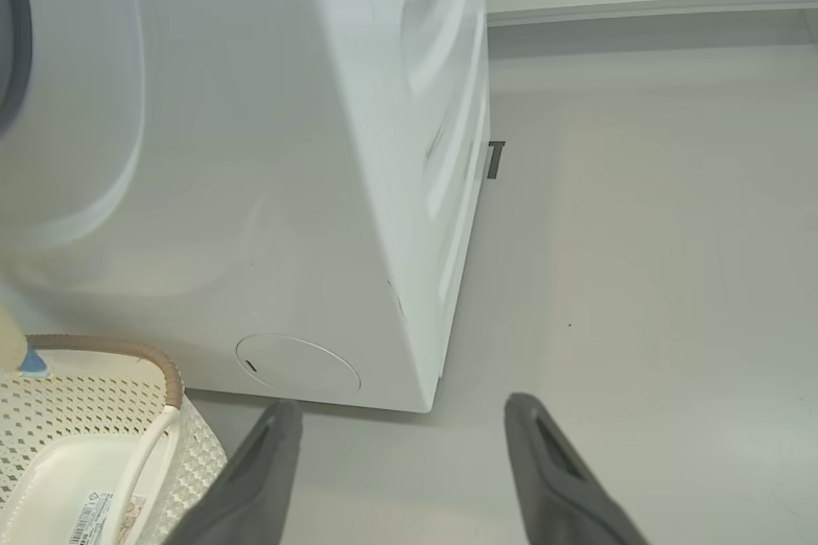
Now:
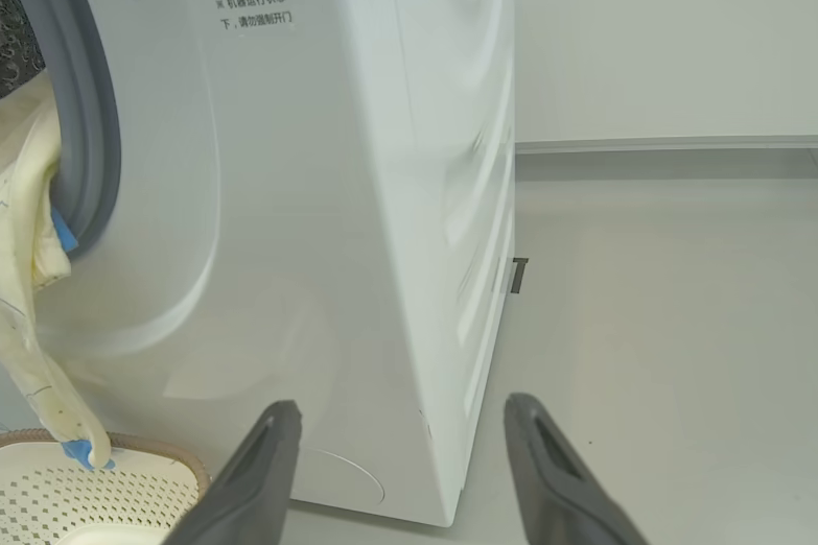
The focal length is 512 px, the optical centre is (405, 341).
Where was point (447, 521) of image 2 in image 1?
[426, 408]
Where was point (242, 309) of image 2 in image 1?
[183, 178]
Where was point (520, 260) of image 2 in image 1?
[496, 144]
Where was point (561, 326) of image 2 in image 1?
[539, 210]
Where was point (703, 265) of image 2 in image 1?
[688, 140]
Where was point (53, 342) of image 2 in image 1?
out of view
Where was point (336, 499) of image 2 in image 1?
[313, 392]
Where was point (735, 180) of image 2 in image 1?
[724, 48]
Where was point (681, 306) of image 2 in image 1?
[664, 183]
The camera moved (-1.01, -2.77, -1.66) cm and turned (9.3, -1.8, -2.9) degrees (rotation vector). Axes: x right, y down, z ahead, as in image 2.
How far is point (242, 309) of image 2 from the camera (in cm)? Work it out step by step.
Same point in image 1: (183, 178)
Lens distortion: small
Without the rotation = (183, 178) rotated by (-9.3, 1.8, 2.9) degrees = (216, 257)
Shift in y = 257 - 309 = -52 px
Pixels from centre = 257 - 341 = -84 px
Depth = (focal length * move down - pixels from centre * move ahead) / shift = (512 * (-2.77) - (-84) * (-1.66)) / (-52) = (-1418.24 - 139.44) / (-52) = -1557.68 / (-52) = 30.0 cm
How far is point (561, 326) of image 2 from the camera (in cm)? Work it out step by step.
Same point in image 1: (539, 210)
Lens distortion: small
Without the rotation = (539, 210) rotated by (-9.3, 1.8, 2.9) degrees = (557, 302)
Shift in y = 302 - 326 = -24 px
Pixels from centre = 302 - 341 = -39 px
Depth = (focal length * move down - pixels from centre * move ahead) / shift = (512 * (-2.77) - (-39) * (-1.66)) / (-24) = (-1418.24 - 64.74) / (-24) = -1482.98 / (-24) = 61.8 cm
